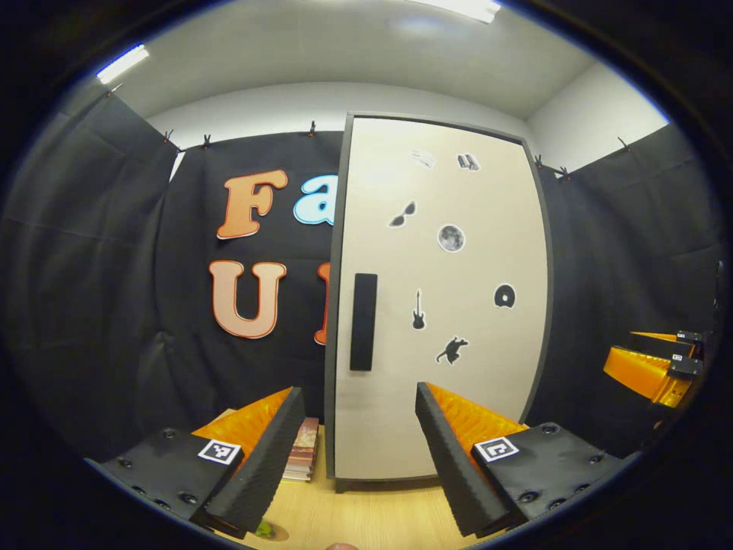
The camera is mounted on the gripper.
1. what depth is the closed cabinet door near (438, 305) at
13.9 in
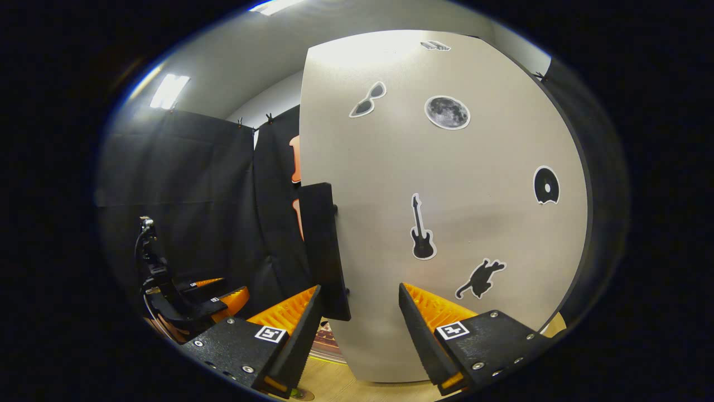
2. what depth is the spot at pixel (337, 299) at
4.8 in
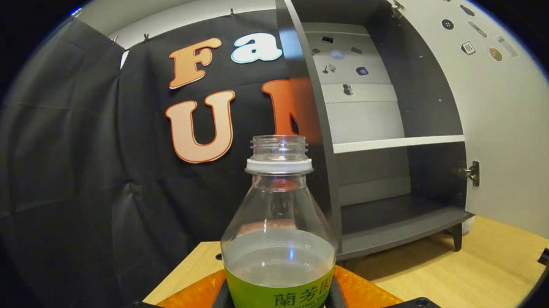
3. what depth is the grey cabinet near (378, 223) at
14.8 in
